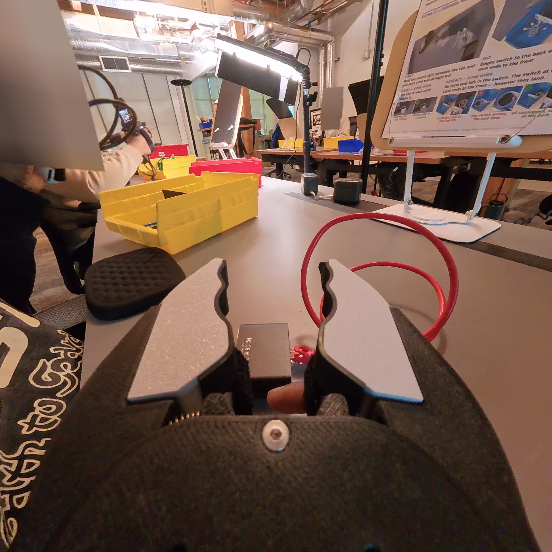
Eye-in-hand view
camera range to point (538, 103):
329 mm
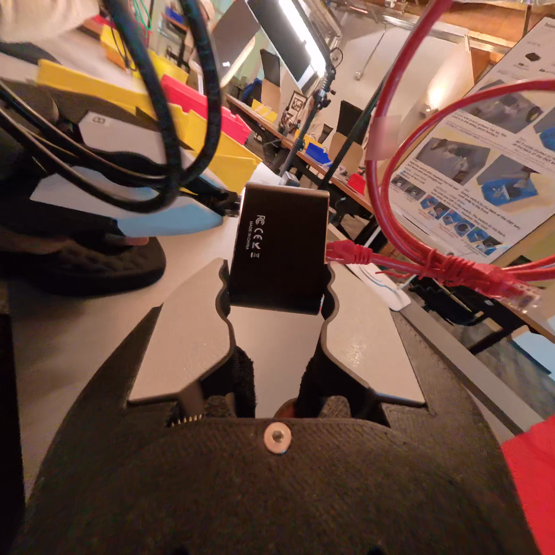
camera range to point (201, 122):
531 mm
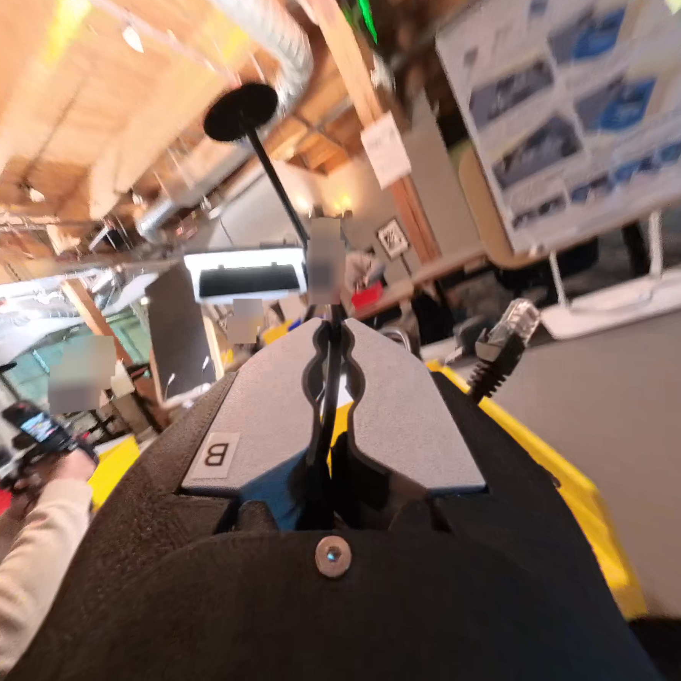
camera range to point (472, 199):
584 mm
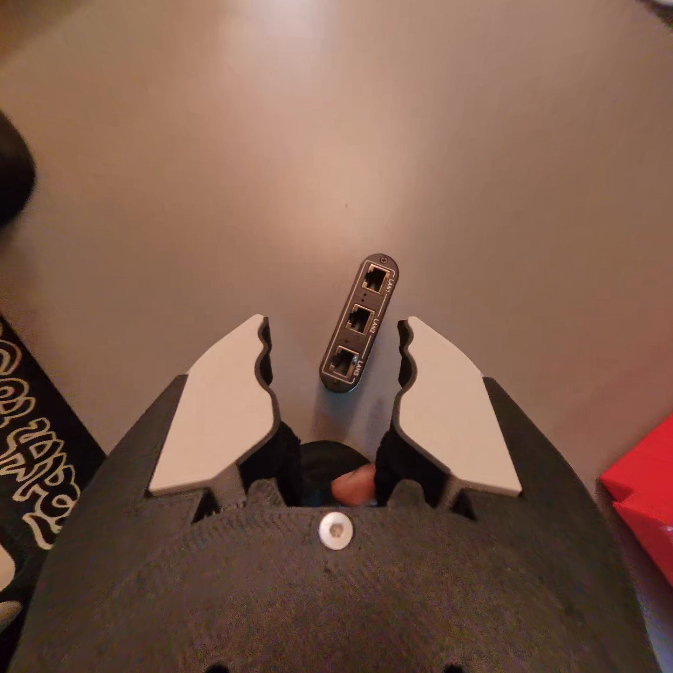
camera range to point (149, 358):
184 mm
